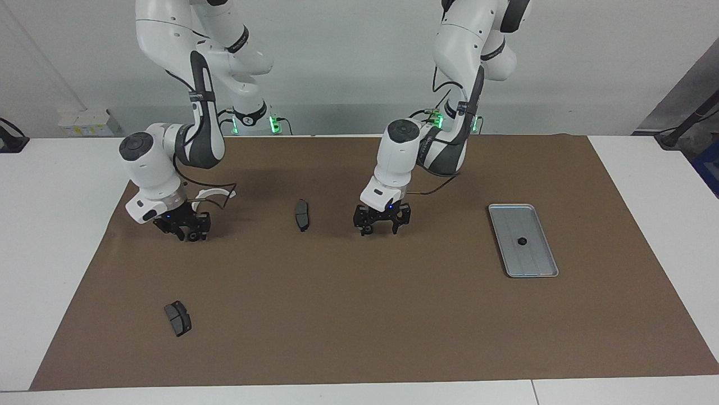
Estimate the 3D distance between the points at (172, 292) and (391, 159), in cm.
66.1
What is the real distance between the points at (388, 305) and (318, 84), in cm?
129.5
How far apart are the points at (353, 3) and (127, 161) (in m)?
1.180
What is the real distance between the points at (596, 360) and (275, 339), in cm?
76.9
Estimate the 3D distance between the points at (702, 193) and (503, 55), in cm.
80.6
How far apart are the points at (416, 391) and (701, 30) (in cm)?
214.4
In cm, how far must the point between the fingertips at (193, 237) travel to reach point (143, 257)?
13.6
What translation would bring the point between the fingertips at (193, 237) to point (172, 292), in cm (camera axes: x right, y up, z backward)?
-1.2, -13.4, 8.6
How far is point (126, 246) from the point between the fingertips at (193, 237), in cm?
18.0
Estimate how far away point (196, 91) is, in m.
0.760
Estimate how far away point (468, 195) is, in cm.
110.0
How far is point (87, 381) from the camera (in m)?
0.771
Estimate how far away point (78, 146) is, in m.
1.186
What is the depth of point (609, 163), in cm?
119.3
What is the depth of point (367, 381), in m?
0.783
